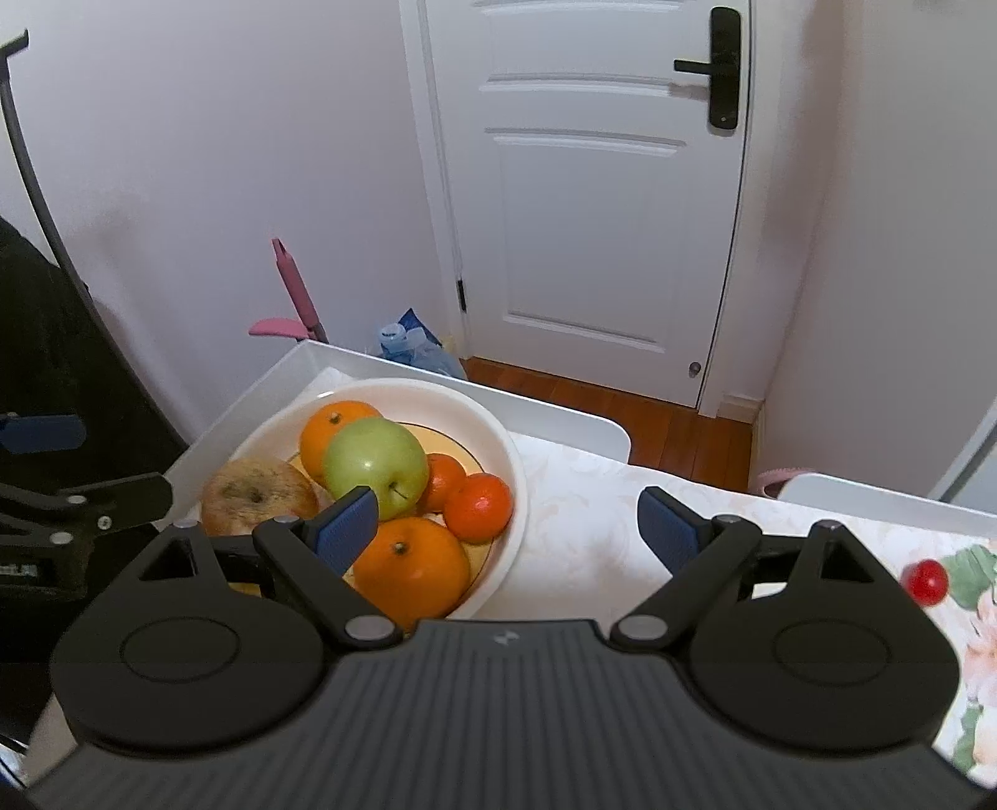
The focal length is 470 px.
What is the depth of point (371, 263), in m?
1.111
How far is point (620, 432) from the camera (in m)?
0.279
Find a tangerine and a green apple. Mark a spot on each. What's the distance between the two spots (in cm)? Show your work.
Tangerine: at (479, 510), depth: about 23.0 cm
Green apple: at (375, 453), depth: about 21.9 cm
Offset in the image plane: about 5.9 cm
Depth offset = 23.0 - 21.9 = 1.1 cm
Straight-line distance = sqrt(offset in the image plane^2 + depth offset^2) = sqrt(5.9^2 + 1.1^2) = 6.0 cm
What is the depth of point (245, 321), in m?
0.800
